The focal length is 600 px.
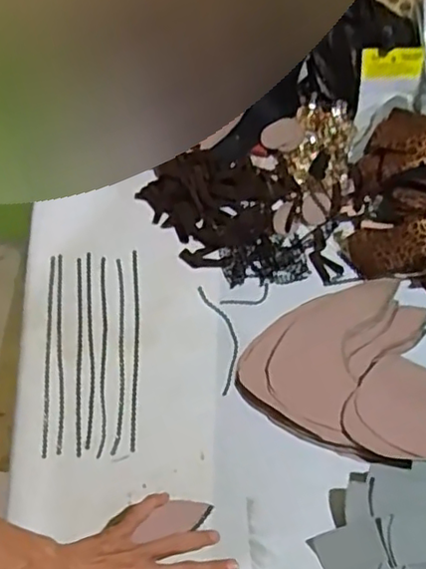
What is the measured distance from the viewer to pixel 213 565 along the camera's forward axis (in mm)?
540

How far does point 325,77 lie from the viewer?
2.646 ft

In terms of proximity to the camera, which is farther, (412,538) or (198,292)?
(198,292)

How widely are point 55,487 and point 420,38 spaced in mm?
676

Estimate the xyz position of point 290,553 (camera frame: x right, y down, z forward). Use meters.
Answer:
(0.080, 0.273, 0.584)

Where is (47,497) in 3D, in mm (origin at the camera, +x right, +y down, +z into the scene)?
(-173, 220, 586)

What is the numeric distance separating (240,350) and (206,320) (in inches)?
2.09

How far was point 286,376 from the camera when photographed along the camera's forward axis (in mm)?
667

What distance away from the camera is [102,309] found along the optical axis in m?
0.703

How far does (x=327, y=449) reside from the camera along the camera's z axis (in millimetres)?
631

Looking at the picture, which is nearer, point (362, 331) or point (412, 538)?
point (412, 538)

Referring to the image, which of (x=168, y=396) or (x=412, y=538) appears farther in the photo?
(x=168, y=396)

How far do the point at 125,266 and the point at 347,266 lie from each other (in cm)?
25.9

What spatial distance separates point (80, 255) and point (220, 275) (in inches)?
6.57

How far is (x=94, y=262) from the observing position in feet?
2.364

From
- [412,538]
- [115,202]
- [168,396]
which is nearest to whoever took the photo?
[412,538]

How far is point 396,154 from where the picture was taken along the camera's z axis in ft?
2.464

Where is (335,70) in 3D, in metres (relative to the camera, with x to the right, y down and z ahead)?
(0.139, -0.240, 0.800)

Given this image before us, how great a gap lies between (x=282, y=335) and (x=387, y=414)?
140 mm

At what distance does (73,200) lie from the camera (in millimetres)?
746

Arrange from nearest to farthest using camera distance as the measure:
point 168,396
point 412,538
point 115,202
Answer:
point 412,538
point 168,396
point 115,202

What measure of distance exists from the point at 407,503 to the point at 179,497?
224 mm

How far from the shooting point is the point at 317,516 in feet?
1.973
